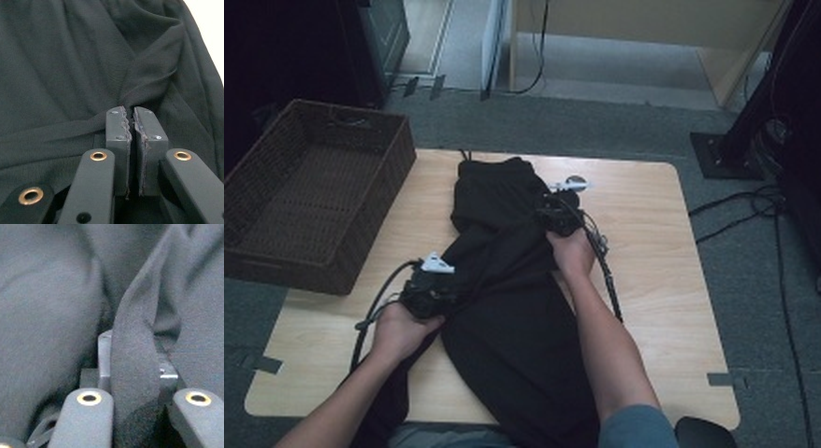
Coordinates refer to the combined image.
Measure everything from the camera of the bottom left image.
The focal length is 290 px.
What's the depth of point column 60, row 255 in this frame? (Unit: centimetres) 16.9 centimetres.
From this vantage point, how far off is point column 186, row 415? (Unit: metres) 0.070 metres.
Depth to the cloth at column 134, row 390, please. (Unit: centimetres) 8.5 centimetres.
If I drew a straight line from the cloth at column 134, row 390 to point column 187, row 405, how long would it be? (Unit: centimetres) 1.7 centimetres.
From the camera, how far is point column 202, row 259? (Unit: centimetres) 18.7 centimetres.
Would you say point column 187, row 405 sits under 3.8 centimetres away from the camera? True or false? False.
